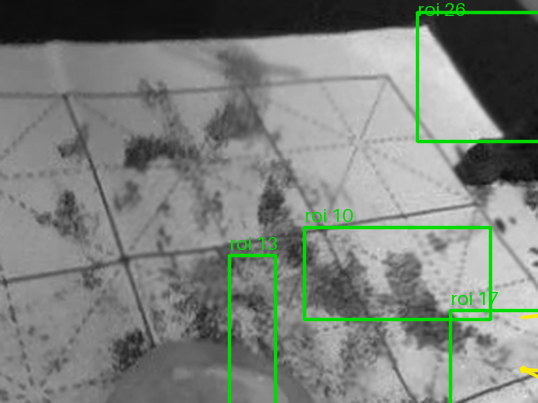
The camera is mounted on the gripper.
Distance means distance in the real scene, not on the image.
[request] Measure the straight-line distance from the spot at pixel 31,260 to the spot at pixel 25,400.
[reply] 62 mm
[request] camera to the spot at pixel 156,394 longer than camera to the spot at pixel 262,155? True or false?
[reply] false
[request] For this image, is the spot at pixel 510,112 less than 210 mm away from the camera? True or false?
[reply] false
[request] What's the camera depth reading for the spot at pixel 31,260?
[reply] 293 mm
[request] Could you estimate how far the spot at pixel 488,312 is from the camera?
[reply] 351 mm
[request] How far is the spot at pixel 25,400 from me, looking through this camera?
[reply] 253 mm
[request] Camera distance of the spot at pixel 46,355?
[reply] 268 mm
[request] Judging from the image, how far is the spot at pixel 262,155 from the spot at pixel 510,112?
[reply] 178 mm
